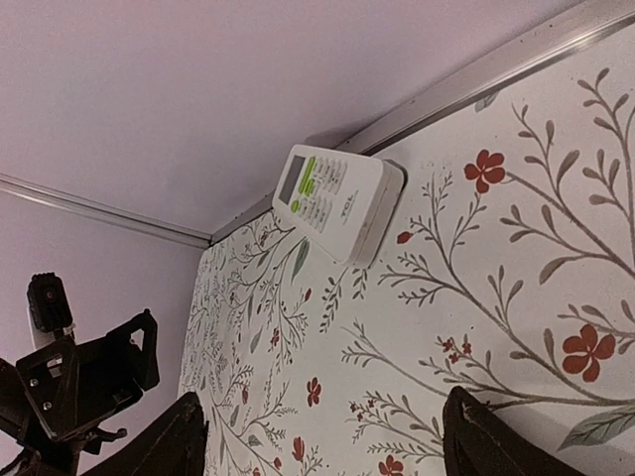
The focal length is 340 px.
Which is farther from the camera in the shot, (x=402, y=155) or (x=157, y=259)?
(x=157, y=259)

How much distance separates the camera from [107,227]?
60.3 cm

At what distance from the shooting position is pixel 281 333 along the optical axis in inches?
9.32

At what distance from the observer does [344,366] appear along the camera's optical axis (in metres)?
0.162

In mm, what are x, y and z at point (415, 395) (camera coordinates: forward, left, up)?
(118, -37, -62)

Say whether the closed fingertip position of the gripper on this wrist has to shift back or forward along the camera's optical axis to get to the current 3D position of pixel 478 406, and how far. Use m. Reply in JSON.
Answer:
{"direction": "back", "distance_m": 0.017}

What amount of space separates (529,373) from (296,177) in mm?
199

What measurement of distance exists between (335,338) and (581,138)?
148mm

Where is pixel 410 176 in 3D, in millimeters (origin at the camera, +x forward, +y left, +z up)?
(157, -44, 29)

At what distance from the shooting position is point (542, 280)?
0.087 meters

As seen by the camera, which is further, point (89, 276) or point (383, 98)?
point (89, 276)

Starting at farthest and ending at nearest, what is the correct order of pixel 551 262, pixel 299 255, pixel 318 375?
pixel 299 255 → pixel 318 375 → pixel 551 262

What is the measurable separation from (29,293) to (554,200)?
0.369 meters

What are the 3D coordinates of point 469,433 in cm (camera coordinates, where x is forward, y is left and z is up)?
(7.3, -4.0, -5.2)

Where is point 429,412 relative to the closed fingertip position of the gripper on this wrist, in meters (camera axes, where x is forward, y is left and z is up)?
(0.016, -0.039, -0.013)

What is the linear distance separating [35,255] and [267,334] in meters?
0.587

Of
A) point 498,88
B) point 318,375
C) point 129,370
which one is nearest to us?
point 498,88

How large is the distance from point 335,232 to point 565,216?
11.2 centimetres

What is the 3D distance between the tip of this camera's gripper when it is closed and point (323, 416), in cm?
8.4

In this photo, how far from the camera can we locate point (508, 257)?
10.1 centimetres

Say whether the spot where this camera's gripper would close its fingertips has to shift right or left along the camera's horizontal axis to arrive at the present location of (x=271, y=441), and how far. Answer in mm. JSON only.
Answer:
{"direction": "left", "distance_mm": 35}

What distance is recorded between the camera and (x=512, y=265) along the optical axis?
98mm

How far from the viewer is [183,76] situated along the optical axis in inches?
8.02

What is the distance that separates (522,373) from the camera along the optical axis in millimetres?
84

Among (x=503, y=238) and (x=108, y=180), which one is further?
(x=108, y=180)

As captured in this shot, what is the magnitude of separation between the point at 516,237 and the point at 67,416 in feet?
0.925

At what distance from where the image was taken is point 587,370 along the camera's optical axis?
66mm
